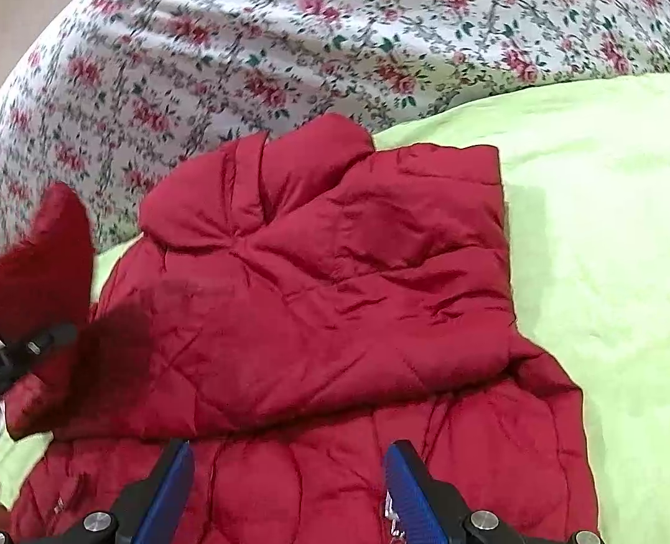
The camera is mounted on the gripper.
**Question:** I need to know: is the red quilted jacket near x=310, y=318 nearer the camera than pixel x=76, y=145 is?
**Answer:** yep

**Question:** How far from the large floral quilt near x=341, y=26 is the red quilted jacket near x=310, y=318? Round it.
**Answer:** Somewhere around 32 centimetres.

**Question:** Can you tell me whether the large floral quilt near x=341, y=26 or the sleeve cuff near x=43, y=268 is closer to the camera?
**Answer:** Pretty sure it's the sleeve cuff.

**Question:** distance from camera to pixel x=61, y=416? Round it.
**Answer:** I'd say 27 centimetres.

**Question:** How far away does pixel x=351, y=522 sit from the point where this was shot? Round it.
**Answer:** Approximately 15 centimetres.

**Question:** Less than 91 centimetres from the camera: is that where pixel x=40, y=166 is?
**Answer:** yep

